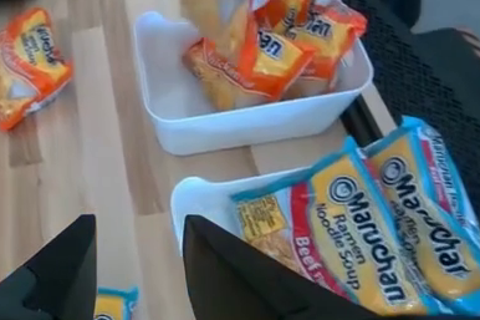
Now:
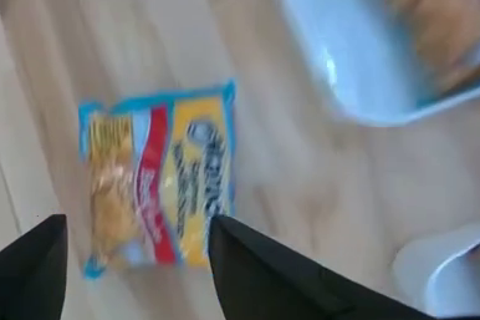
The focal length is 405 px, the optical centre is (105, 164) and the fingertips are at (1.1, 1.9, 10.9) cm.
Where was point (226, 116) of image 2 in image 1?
[125, 317]
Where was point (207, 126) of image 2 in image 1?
out of view
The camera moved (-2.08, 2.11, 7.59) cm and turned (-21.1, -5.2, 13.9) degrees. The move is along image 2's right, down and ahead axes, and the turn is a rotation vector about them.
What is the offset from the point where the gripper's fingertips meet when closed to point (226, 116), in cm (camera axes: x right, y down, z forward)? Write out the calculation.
Match in image 1: (125, 317)
Lens distortion: small
Corrected for the turn = (125, 317) rotated by (21.1, 5.2, -13.9) degrees = (177, 150)
Shift in x = 177 - 226 = -49 px
Pixels from centre = 177 - 105 = 72 px
Depth = (focal length · move right - pixels from centre · move ahead) / shift = (405 · (-2.08) - 72 · 7.59) / (-49) = (-842.4 - 546.48) / (-49) = -1388.88 / (-49) = 28.3 cm
Right of the camera = (x - centre x) · depth / focal length = (226 - 105) · 28.3 / 405 = 8.5 cm
Down from the camera = (y - centre y) · depth / focal length = (116 - 164) · 28.3 / 405 = -3.4 cm
From the fingertips = (right, down, depth) - fingertips = (8.5, -3.4, 28.3) - (1.1, 1.9, 10.9) = (7.4, -5.3, 17.4) cm
Would the fingertips close on that exact spot? no
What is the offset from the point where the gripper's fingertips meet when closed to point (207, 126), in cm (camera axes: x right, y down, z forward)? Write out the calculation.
Match in image 1: out of view, so can't triangulate
Depth ≈ 28.2 cm
Right of the camera = (x - centre x) · depth / focal length = (207 - 105) · 28.2 / 405 = 7.1 cm
Down from the camera = (y - centre y) · depth / focal length = (126 - 164) · 28.2 / 405 = -2.6 cm
From the fingertips = (right, down, depth) - fingertips = (7.1, -2.6, 28.2) - (1.1, 1.9, 10.9) = (6.0, -4.5, 17.3) cm
Would the fingertips close on that exact spot? no
